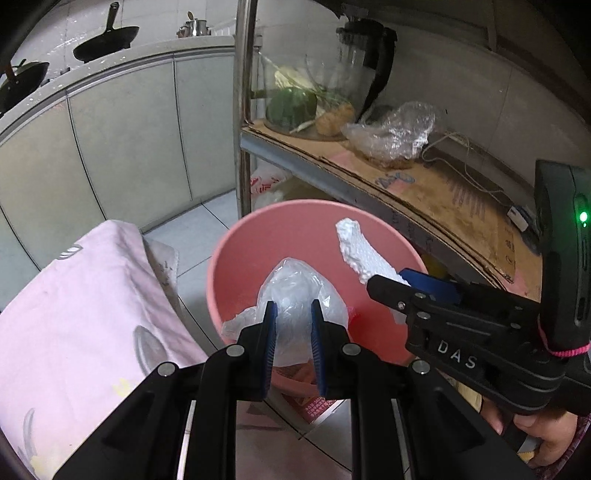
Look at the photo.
[INFO] the spot at (x=105, y=280) observed depth: 17 centimeters
[INFO] depth of the spot at (x=226, y=115): 81 centimeters
[INFO] distance from camera to the spot at (x=444, y=357): 7 centimeters
[INFO] the spot at (x=132, y=287) depth estimate: 18 centimeters
[INFO] the spot at (x=181, y=117) vs the spot at (x=389, y=221) depth delta: 38 centimeters
[INFO] distance from camera to the spot at (x=205, y=343): 62 centimeters
